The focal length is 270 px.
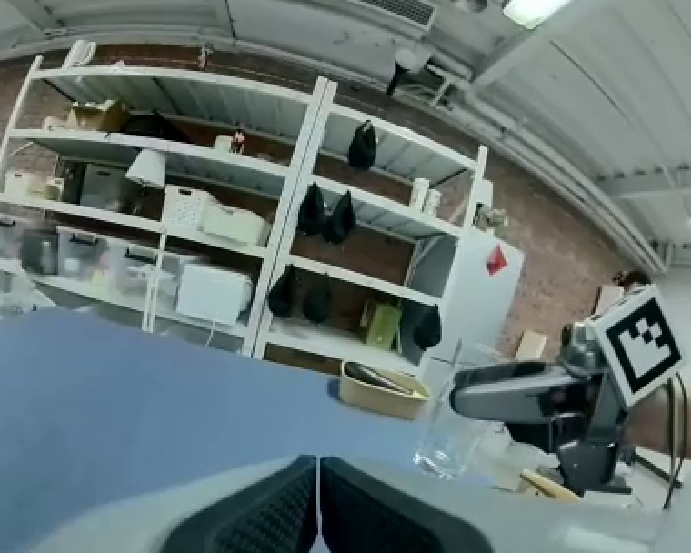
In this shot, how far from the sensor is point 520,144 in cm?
212.5

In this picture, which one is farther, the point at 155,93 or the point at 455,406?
the point at 155,93

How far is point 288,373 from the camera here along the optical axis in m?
0.481

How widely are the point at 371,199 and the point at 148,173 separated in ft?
3.873

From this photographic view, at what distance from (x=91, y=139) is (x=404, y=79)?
7.202 ft

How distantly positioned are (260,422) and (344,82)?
247.6 cm

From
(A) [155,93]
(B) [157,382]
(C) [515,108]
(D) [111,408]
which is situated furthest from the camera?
(C) [515,108]

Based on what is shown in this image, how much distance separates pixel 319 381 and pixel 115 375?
1.119 ft

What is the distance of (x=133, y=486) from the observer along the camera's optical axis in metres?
0.141

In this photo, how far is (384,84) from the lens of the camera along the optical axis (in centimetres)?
195.2

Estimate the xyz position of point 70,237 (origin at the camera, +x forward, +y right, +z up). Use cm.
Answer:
(110.5, -149.4, 28.6)

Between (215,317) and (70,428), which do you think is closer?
(70,428)

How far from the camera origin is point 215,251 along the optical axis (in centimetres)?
181.6

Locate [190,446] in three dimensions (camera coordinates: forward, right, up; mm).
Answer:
(216, -156, -168)

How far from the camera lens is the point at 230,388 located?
1.190 feet

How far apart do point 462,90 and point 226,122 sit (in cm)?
171.1

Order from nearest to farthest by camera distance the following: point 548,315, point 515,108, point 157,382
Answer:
point 157,382 → point 515,108 → point 548,315

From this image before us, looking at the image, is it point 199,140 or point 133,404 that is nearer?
point 133,404

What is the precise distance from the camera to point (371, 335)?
1752mm

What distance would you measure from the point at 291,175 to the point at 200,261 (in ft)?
2.237

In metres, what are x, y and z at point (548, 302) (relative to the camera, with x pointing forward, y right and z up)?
(2.646, 2.185, -0.212)

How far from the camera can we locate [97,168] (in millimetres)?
1138

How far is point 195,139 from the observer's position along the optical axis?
5.912 ft
